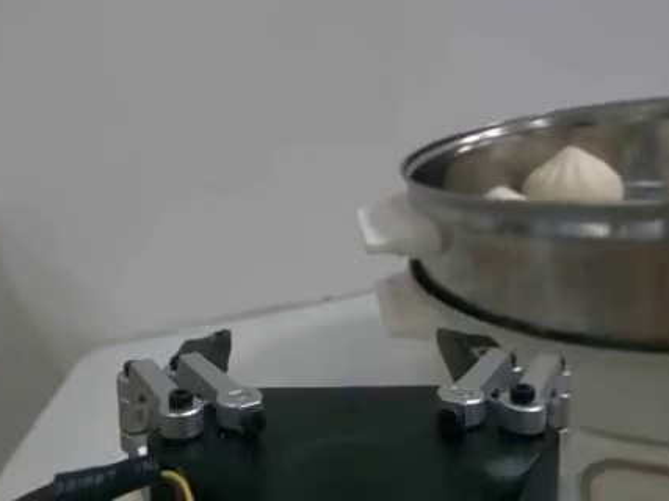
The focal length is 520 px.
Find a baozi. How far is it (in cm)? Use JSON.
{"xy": [574, 177], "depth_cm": 39.5}
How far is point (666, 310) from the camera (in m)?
0.226
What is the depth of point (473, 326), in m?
0.296
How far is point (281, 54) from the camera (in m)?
0.610
